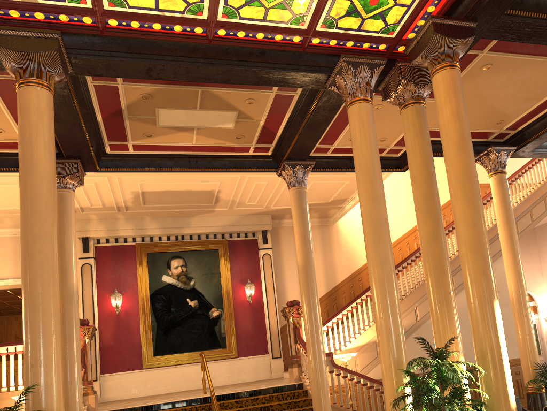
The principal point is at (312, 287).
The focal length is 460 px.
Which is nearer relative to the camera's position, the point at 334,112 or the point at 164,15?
the point at 164,15

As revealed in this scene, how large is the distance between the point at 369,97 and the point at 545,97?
4.28 metres

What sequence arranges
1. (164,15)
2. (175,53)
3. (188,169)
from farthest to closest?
1. (188,169)
2. (175,53)
3. (164,15)

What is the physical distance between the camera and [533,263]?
17122mm

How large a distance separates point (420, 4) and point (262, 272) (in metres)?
8.99

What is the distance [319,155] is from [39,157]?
19.4 ft

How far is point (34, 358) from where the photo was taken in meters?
4.62

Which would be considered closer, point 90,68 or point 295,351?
point 90,68

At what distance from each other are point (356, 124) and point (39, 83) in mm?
3762

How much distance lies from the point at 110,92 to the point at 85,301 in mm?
6939

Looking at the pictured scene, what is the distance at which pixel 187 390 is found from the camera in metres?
12.6

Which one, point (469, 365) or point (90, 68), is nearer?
point (469, 365)

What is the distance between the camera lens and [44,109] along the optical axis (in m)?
5.06

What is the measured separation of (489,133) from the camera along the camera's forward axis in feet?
32.2

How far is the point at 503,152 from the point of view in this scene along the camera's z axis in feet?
32.0

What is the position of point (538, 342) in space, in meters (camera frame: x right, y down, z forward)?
(8.29, 1.96, 16.79)

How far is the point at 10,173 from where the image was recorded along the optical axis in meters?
9.15

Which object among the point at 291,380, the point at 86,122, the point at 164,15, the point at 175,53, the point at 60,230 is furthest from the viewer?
the point at 291,380

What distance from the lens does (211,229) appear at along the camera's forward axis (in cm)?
1322

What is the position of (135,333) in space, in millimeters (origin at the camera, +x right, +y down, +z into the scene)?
(-4681, 1219, 12529)

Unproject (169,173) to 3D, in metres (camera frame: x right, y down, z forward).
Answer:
(-3.08, -2.49, 10.08)

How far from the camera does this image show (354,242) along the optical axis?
15142 millimetres

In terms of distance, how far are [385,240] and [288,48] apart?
289 centimetres
